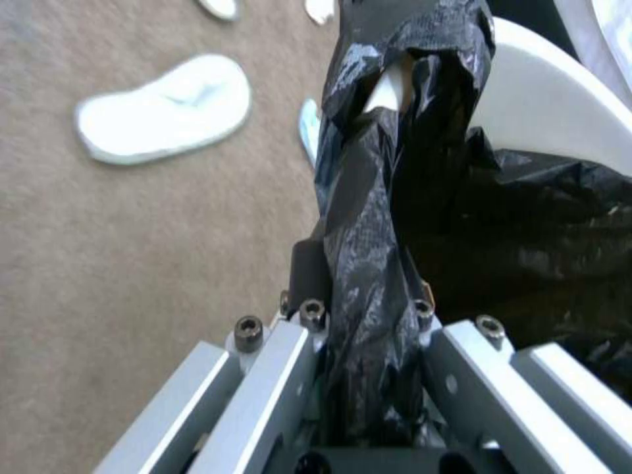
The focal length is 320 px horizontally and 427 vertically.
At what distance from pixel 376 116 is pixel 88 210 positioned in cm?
41.2

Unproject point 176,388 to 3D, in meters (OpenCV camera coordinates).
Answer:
(-0.033, 0.027, 0.076)

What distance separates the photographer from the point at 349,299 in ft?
0.302

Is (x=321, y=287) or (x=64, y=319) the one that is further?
(x=64, y=319)

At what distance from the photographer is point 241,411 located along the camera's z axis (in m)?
0.069

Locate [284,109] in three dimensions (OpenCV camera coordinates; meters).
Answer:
(-0.063, -0.187, 0.638)

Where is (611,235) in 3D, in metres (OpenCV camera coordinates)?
(0.166, 0.000, 0.179)

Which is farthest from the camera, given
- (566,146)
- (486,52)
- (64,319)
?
(64,319)

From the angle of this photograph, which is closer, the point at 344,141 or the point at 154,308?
the point at 344,141

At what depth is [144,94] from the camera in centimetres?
46.1

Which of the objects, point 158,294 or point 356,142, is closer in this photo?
point 356,142

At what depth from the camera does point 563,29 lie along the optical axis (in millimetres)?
850

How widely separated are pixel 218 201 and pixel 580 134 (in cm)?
43.7

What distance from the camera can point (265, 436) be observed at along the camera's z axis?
0.220 feet

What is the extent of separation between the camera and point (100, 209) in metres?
0.401

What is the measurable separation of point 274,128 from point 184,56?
177 millimetres

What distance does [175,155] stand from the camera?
47.7 centimetres

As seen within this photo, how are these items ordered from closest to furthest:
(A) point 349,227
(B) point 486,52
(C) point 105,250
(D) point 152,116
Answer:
(A) point 349,227 < (B) point 486,52 < (C) point 105,250 < (D) point 152,116

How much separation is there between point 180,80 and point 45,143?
0.185 metres

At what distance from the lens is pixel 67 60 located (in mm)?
429

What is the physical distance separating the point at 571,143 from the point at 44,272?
480 mm

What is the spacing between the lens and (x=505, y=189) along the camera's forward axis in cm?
18.5

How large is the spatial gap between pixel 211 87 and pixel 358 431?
0.514m
